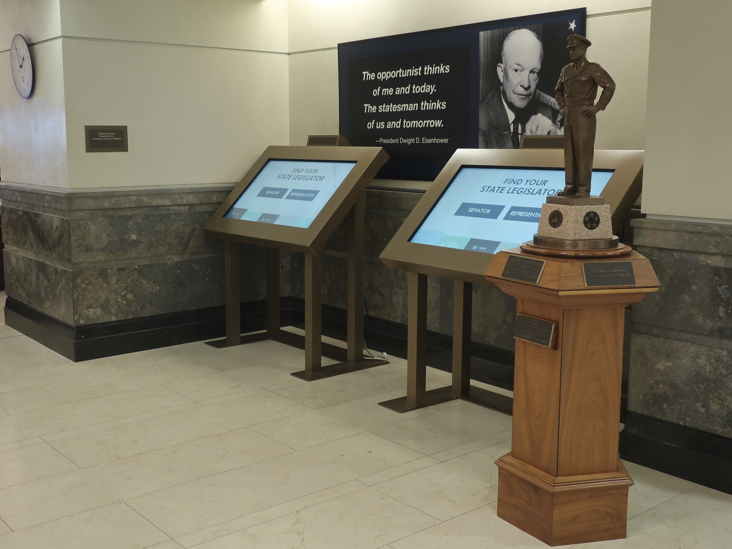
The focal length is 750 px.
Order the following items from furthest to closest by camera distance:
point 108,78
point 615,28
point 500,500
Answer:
point 108,78 → point 615,28 → point 500,500

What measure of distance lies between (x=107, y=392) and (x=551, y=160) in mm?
2923

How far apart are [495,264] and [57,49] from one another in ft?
11.9

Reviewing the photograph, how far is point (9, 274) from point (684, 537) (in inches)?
212

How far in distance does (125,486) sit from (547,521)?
5.84 feet

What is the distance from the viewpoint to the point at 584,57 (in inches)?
109

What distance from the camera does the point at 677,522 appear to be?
292 centimetres

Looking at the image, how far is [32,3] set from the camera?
5214 millimetres

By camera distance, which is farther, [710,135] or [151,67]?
[151,67]

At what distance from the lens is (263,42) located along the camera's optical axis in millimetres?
5931

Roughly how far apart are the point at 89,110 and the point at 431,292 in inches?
105

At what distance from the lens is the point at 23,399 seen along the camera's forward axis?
4.38 m

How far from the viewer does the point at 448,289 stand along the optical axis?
4.89 m

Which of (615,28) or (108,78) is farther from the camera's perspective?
(108,78)

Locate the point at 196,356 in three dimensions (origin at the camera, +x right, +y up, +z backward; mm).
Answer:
(-1210, -589, -5310)

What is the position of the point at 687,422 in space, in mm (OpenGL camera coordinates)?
(1392, -642, -3256)

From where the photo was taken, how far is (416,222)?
4119 mm

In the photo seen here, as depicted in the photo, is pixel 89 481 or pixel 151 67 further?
pixel 151 67

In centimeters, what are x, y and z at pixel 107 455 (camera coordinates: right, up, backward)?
(-124, -87, -356)

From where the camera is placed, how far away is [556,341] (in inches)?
108

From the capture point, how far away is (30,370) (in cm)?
498

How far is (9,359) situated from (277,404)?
7.24 ft

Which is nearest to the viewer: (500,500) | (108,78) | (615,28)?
(500,500)
